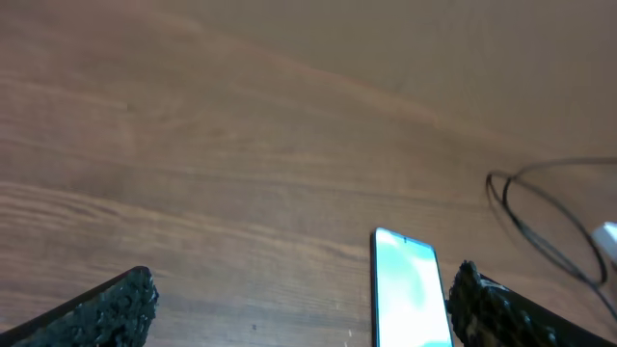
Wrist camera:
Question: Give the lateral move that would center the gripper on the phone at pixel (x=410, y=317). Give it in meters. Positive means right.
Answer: 0.09

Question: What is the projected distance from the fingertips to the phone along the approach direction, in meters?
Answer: 0.12

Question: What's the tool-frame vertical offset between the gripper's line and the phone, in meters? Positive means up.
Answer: -0.16

